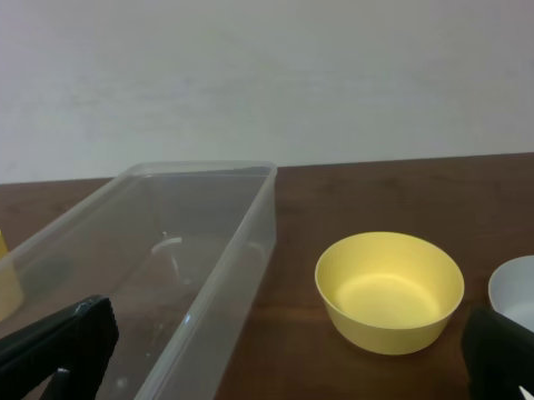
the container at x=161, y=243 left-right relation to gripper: Left.
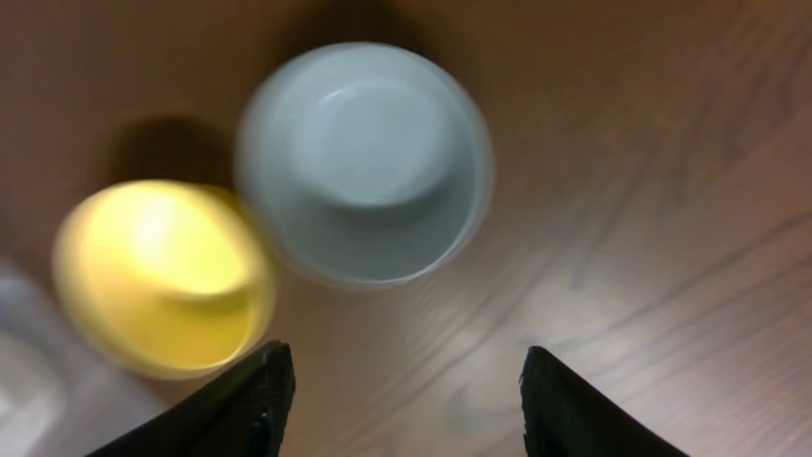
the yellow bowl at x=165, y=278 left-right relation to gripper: Left.
